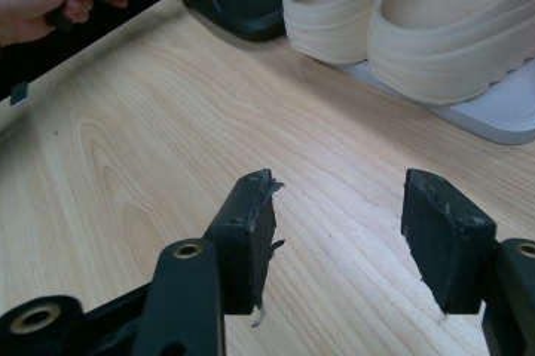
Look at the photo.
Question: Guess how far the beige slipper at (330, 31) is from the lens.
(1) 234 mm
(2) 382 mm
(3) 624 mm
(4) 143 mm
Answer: (1)

